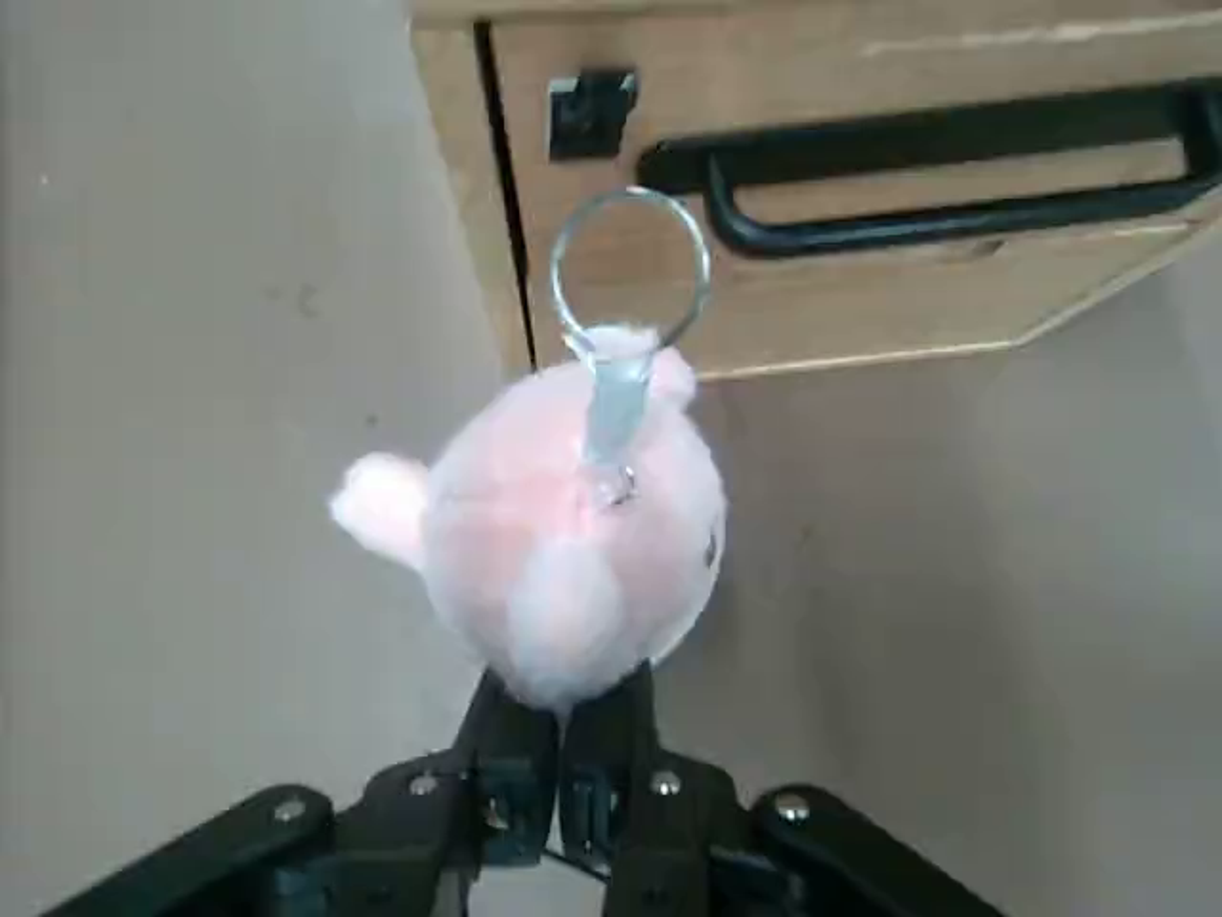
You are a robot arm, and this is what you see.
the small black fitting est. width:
2.1cm
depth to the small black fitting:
19.6cm
